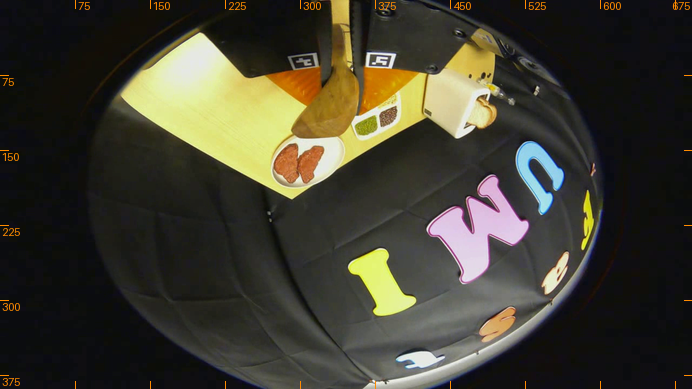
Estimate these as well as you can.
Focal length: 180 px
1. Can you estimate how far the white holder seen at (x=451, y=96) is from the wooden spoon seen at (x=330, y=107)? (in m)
0.446
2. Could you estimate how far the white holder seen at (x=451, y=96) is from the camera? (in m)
0.334
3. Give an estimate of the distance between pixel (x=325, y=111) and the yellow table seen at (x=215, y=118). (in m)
0.281
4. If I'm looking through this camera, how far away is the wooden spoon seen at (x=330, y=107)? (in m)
0.088
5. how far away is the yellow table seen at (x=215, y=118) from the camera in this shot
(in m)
0.225
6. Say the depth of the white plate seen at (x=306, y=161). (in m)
0.446
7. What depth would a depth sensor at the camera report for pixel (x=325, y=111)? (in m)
0.089
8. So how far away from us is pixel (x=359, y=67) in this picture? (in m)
0.069
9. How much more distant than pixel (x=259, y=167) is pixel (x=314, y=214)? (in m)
0.339
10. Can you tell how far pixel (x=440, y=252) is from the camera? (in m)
0.504
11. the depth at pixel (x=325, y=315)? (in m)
0.595
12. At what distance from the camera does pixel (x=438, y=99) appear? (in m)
0.385
